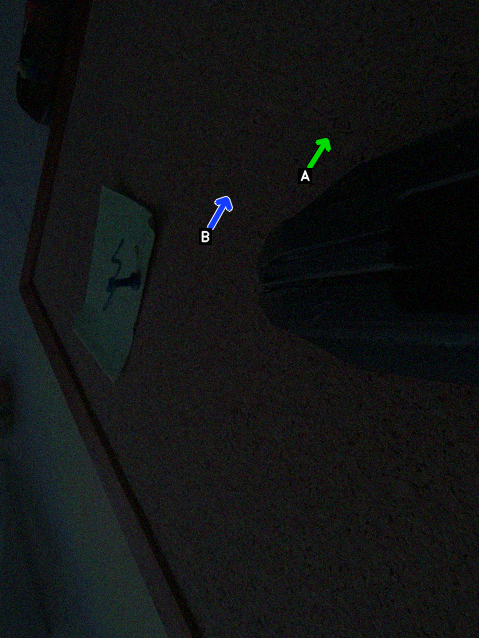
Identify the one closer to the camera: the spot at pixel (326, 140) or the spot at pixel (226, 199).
spot at pixel (326, 140)

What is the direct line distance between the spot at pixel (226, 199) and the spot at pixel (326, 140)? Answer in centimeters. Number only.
4.1

